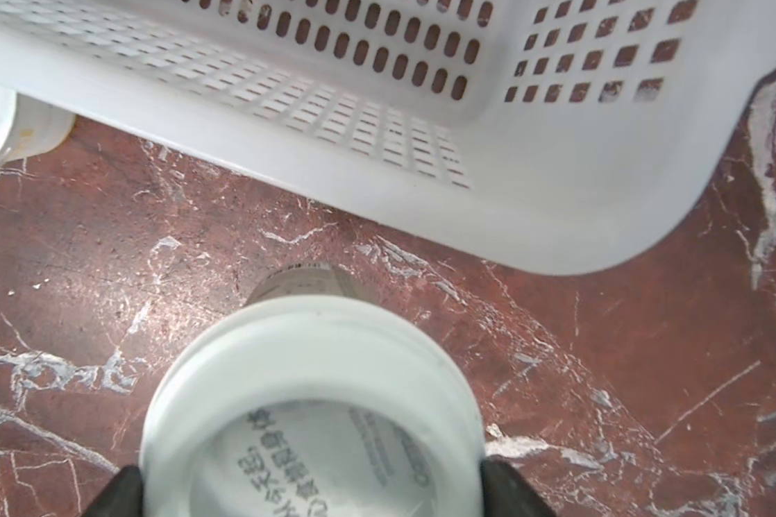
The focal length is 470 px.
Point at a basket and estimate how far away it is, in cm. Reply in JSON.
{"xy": [476, 53], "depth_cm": 21.4}
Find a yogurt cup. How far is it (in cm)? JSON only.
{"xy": [305, 458], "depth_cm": 8.8}
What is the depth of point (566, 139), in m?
0.15
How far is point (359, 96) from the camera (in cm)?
21.3
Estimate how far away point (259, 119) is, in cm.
13.4
